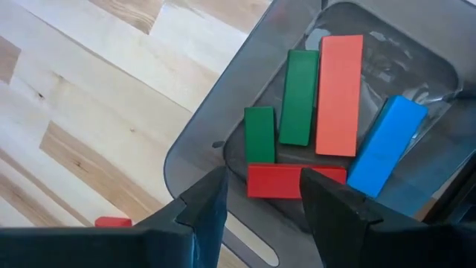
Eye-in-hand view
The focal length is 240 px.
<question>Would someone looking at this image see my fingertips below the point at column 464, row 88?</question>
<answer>yes</answer>
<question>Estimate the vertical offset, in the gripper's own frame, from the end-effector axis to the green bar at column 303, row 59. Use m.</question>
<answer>up 0.045</answer>
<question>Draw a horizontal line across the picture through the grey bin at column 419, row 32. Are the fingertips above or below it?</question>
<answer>below</answer>
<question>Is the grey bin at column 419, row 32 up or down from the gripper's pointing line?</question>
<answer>up</answer>
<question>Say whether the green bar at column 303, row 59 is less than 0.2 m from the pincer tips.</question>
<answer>yes</answer>
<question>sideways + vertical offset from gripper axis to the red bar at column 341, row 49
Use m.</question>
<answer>right 0.064, up 0.053</answer>
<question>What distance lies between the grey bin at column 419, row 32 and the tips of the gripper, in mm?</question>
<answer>175</answer>
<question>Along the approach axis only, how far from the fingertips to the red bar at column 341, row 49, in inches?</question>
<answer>3.7</answer>
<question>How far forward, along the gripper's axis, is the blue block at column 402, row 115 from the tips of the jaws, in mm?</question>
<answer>70</answer>
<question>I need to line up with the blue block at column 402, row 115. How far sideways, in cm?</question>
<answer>right 10.5</answer>
